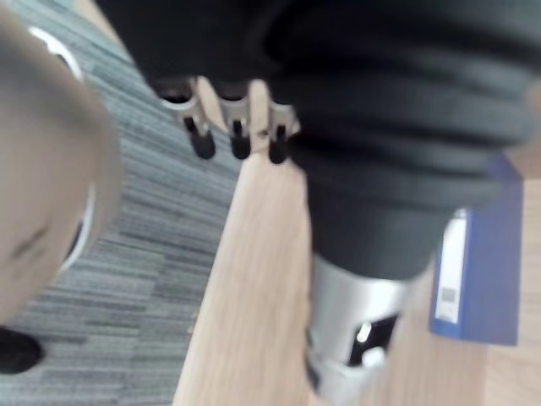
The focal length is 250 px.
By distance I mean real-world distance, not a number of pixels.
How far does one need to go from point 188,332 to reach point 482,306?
0.560 metres

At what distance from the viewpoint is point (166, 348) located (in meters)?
0.561

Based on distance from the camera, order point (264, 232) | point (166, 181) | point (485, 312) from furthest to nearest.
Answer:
point (264, 232) → point (166, 181) → point (485, 312)

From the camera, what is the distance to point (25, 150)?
97mm

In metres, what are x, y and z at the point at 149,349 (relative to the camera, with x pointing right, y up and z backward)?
(-0.273, -0.300, -0.542)

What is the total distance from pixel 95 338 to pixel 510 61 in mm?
657

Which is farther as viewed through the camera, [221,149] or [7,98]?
[221,149]

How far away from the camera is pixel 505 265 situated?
377mm

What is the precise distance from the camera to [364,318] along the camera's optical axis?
6.1 cm

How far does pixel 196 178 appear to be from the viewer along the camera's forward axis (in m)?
0.615

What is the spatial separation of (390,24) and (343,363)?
0.075m

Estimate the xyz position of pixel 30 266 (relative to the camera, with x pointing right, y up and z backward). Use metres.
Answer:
(-0.115, -0.027, -0.118)

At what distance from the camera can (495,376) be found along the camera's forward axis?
402mm

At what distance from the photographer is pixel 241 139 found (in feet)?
0.474

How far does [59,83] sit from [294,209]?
582 millimetres

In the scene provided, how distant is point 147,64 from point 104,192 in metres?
0.134

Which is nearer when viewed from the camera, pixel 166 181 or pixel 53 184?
pixel 53 184

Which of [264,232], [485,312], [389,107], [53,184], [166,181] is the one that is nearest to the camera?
[389,107]

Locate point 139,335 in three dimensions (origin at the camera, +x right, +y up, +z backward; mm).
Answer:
(-290, -265, -534)

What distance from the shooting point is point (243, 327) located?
590mm

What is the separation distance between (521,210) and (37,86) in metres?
0.598

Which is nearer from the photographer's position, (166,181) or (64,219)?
(64,219)

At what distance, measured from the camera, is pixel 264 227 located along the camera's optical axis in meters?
0.631
